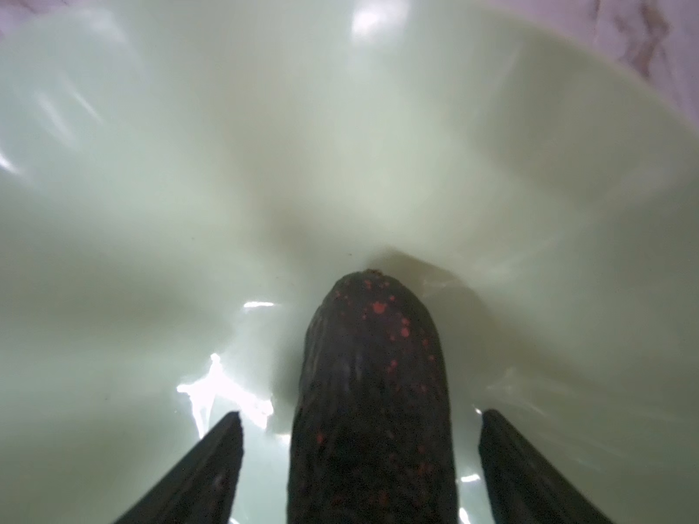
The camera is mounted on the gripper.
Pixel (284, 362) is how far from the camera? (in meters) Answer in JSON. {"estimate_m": 0.113}
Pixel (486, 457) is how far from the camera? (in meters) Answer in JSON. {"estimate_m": 0.088}
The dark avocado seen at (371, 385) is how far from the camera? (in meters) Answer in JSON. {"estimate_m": 0.074}
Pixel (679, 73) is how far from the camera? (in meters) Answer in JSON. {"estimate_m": 0.103}
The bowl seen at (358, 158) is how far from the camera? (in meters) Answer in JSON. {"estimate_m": 0.076}
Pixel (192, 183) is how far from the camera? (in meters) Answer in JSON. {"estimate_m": 0.082}
